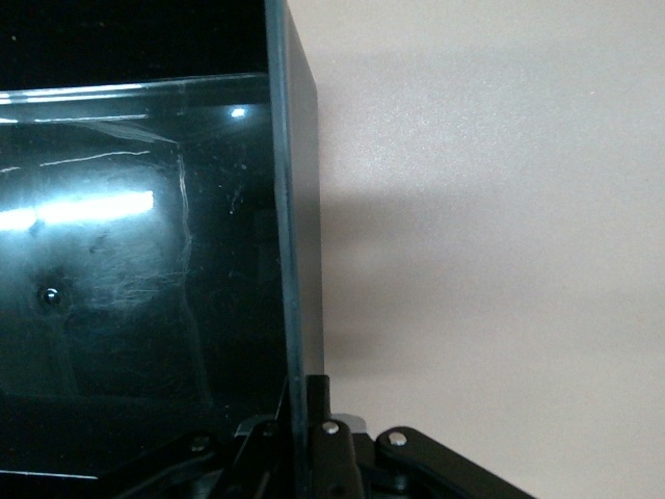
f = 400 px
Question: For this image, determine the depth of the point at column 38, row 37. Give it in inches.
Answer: 6.2 in

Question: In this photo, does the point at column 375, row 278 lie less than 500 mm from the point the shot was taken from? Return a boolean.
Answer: true

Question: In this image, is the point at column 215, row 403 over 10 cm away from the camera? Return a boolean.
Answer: true

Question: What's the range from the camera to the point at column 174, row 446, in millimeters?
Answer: 109 mm

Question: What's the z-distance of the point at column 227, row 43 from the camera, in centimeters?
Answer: 16.5 cm

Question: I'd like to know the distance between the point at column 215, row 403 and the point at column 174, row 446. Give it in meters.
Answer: 0.149 m

